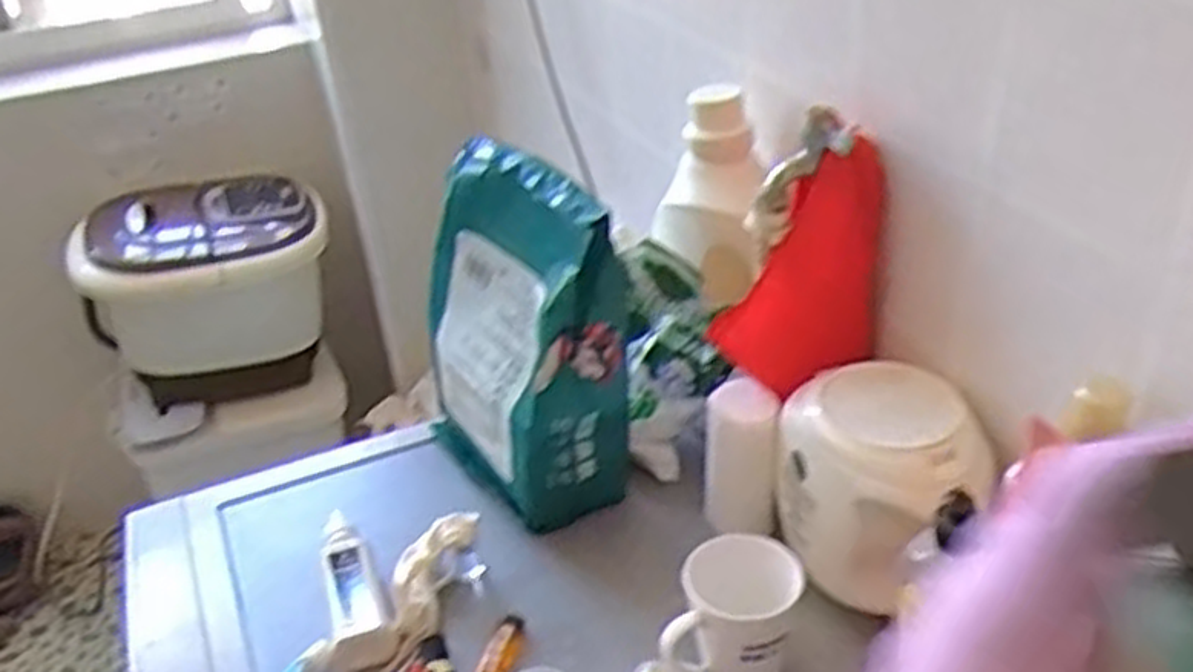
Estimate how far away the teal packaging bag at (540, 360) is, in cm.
92.7
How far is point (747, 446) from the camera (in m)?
0.872
